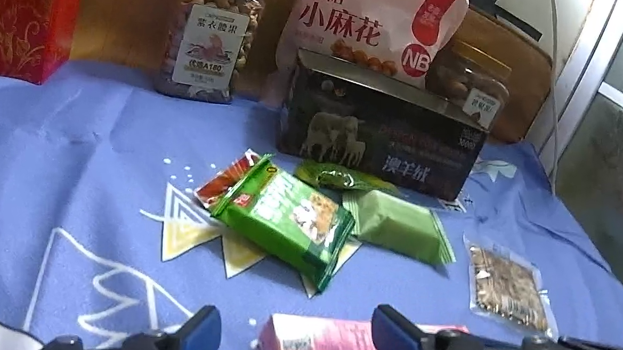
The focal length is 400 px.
[request] If I tell you to grab whichever is farther right in the image, which do you take, the green cracker pack or the pale green wrapped cake?
[reply] the pale green wrapped cake
[request] Suppose wrapping paper unrolled sideways across the frame reached the green cracker pack first and the pale green wrapped cake second. Which edge, left or right, did it start at?
[reply] left
